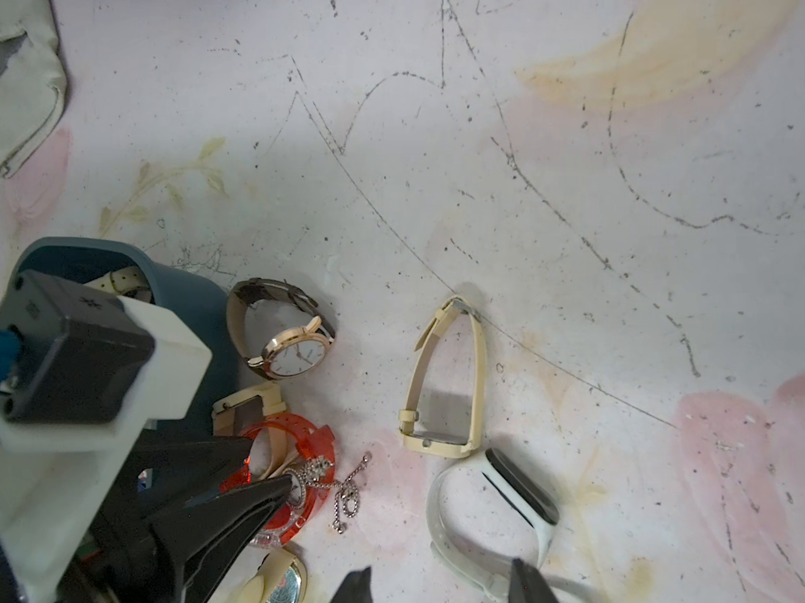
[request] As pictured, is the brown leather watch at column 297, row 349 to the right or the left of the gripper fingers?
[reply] Left.
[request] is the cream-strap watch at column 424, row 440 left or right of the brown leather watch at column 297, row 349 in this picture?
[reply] Right.
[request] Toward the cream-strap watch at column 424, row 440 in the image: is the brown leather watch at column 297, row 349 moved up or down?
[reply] Down.
